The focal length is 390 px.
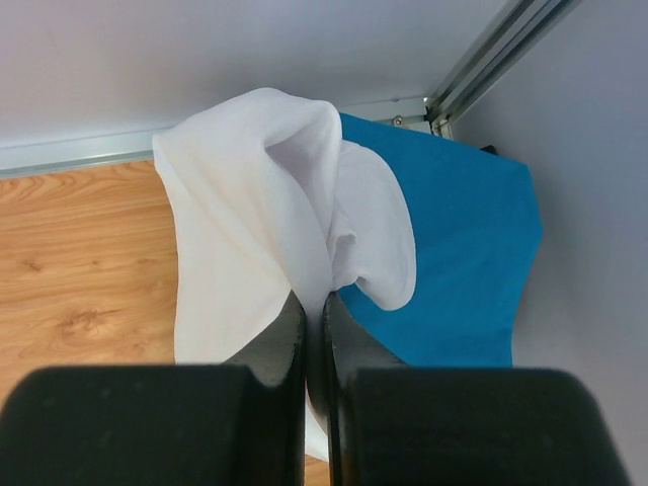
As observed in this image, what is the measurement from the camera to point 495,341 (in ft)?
0.987

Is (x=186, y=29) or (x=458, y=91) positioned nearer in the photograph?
(x=186, y=29)

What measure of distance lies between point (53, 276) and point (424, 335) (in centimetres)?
34.3

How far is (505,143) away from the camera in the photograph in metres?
0.384

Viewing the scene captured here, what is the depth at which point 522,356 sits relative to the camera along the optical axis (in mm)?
406

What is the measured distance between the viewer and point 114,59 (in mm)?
281

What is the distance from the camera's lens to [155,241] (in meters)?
0.386

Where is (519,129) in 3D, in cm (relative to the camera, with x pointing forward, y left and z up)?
(35.9, -18.5, 10.4)

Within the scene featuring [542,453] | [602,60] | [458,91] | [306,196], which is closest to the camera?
[542,453]

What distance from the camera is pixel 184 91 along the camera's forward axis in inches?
13.46

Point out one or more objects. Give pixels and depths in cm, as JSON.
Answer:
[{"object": "white t-shirt", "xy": [243, 233], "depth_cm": 15.2}, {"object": "blue t-shirt", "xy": [456, 253], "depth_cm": 29.5}]

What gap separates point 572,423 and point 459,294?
28.0 cm

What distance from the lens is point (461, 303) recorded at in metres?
0.296

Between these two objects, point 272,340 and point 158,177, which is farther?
point 158,177

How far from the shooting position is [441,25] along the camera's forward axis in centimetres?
31.7

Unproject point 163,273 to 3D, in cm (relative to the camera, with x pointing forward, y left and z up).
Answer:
(38.3, 15.3, -3.2)

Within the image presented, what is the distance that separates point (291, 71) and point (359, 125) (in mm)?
86

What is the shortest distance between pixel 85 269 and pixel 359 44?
12.81 inches
